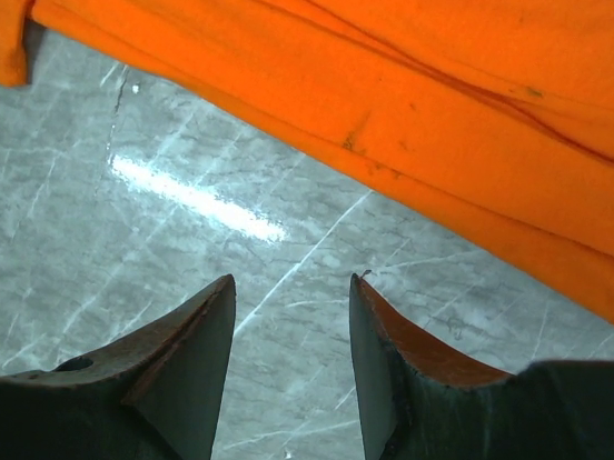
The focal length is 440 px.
1. Tell me the depth offset from the orange cloth at pixel (x=386, y=69) to the spot at (x=3, y=80).
(a) 2 inches (b) 3 inches
a
2. Tell me the depth offset from the spot at (x=205, y=32) to the spot at (x=52, y=279).
(a) 15 inches (b) 8 inches (c) 4 inches (d) 2 inches
d
3. Tell me the depth offset from the spot at (x=526, y=39) to the spot at (x=80, y=62). A rough figure will do.
2 inches
4. Not the pixel distance, the real one: how far is the orange cloth at pixel (x=386, y=69) from the spot at (x=95, y=357)?
(a) 5 inches (b) 7 inches
b
5. Is it more than 2 inches from the camera to the spot at (x=95, y=357)?
(a) No (b) Yes
b
